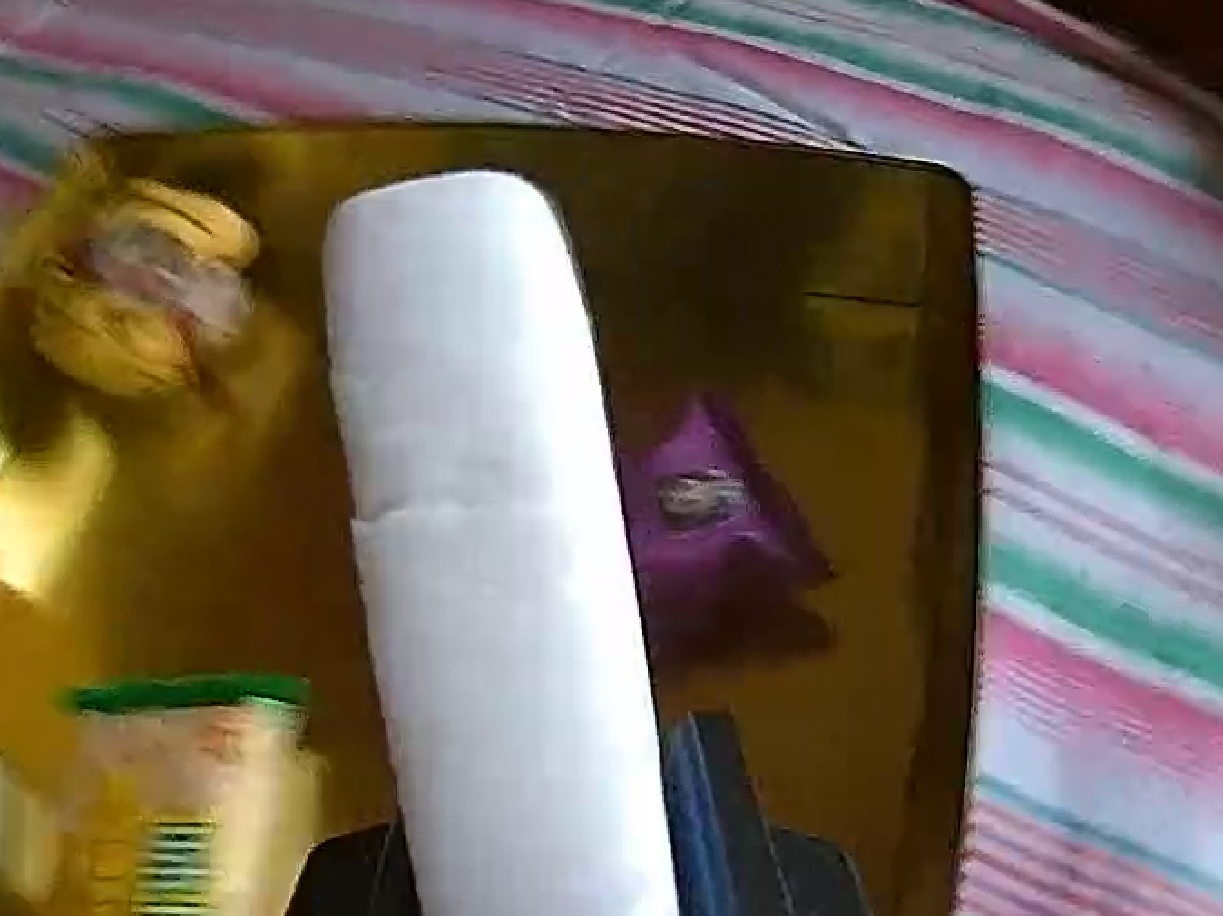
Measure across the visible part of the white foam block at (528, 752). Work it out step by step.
Real span: about 2.0 cm
Edges: (396, 774), (655, 733)
Span in pixels = sqrt((655 - 396)^2 + (774 - 733)^2) = 262 px
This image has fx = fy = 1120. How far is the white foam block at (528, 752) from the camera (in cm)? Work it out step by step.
Distance from the camera = focal length * real span / span in pixels = 1120 * 2.0 / 262 = 8.5 cm
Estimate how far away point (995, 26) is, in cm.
39.7
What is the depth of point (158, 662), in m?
0.265
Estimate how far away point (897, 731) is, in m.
0.232
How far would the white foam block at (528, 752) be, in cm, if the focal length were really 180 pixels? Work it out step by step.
Distance from the camera = focal length * real span / span in pixels = 180 * 2.0 / 262 = 1.4 cm
